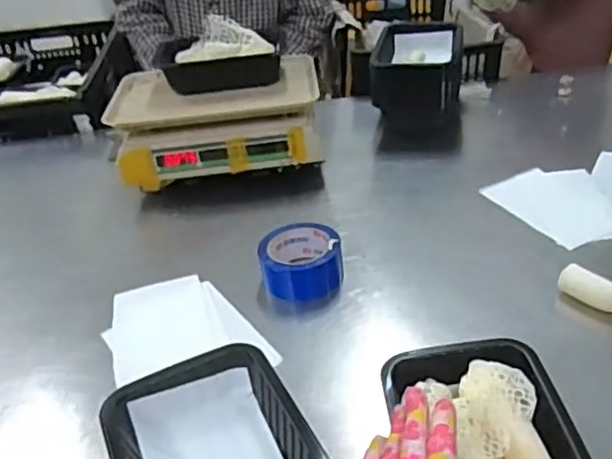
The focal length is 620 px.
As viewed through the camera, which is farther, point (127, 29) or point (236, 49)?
point (127, 29)

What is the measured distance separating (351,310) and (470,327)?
5.92 inches

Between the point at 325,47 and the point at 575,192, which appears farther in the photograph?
the point at 325,47

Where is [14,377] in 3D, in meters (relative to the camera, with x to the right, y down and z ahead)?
(-0.329, 0.170, 0.741)

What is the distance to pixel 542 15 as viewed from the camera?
150.3cm

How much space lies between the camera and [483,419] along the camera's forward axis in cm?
50.7

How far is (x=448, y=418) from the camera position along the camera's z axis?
0.458 metres

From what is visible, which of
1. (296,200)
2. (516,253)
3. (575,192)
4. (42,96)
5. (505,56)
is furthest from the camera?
(505,56)

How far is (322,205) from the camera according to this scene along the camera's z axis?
3.458ft

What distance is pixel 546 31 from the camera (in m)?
1.518

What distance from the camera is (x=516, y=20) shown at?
1.542m

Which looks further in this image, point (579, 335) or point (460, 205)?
point (460, 205)

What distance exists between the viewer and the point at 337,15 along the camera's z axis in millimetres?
1594

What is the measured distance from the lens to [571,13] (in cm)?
147.9

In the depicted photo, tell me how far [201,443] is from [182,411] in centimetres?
3.9

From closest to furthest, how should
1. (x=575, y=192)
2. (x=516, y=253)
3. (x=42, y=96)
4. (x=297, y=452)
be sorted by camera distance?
(x=297, y=452) → (x=516, y=253) → (x=575, y=192) → (x=42, y=96)

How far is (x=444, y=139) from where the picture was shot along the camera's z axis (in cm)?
123.8

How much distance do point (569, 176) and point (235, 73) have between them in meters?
0.583

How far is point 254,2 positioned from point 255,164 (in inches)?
25.13

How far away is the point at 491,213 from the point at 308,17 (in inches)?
32.94

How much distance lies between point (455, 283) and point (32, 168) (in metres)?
0.853

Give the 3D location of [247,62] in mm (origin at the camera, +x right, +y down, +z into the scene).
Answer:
(-95, -280, 1107)

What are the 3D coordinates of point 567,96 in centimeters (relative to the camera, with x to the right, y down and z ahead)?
(53.1, -27.1, 124.4)
